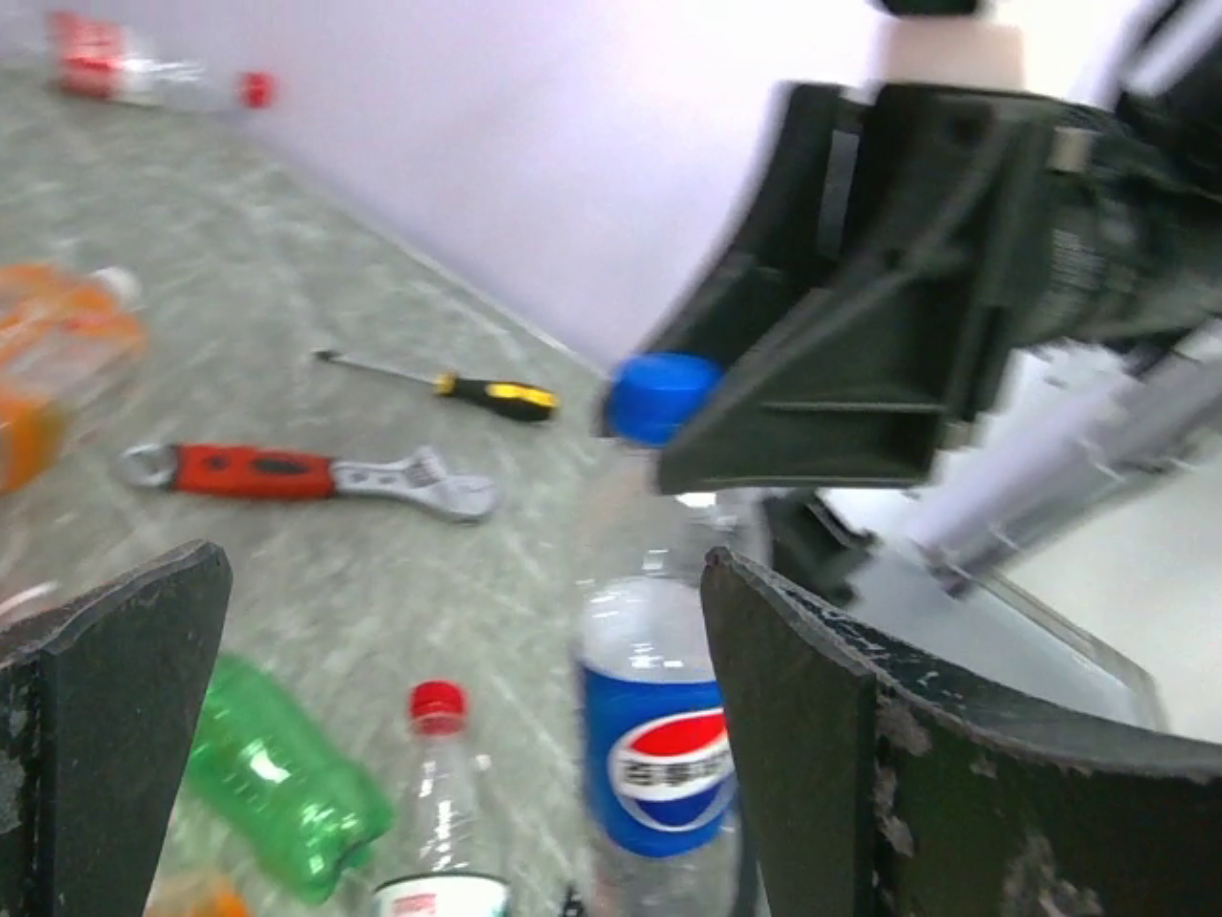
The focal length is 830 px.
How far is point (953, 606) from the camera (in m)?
0.81
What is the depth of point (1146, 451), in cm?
68.6
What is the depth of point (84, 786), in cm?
9.9
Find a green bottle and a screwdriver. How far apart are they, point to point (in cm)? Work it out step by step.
Green bottle: at (296, 797), depth ≈ 36.3 cm
Screwdriver: at (522, 402), depth ≈ 67.8 cm
Difference across the image ≈ 22.7 cm
Depth difference = 67.8 − 36.3 = 31.5 cm
Straight-line distance = √(difference across the image² + depth difference²) = √(22.7² + 31.5²) = 38.8 cm
